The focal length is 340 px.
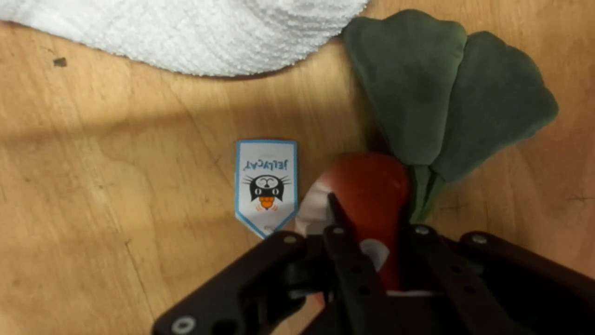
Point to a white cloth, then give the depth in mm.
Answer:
(208,34), 144 mm

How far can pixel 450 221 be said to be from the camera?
20.5cm

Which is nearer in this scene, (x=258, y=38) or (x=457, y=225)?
(x=258, y=38)

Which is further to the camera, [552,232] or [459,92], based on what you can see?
[552,232]

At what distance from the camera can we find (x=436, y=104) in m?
0.161

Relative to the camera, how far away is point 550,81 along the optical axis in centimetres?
19.1

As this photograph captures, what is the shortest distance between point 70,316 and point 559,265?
238mm

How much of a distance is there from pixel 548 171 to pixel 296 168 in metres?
0.151

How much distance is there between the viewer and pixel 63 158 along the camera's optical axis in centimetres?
17.6

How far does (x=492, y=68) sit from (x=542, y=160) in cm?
7.7

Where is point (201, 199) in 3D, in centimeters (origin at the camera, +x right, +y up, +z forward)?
(-5.4, -1.7, 18.8)

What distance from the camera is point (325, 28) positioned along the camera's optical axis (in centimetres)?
15.6

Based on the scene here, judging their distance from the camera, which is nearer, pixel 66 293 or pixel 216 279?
pixel 216 279

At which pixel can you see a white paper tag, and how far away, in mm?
(267,183), 185 mm

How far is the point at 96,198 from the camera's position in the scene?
0.182 metres

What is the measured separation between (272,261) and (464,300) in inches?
2.14

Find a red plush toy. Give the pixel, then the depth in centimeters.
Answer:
(372,181), 14.5 centimeters

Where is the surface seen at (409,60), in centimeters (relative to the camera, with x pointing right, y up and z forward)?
(5.3, 5.2, 16.3)

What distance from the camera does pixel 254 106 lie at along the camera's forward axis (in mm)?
179

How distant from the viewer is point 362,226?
0.132 meters
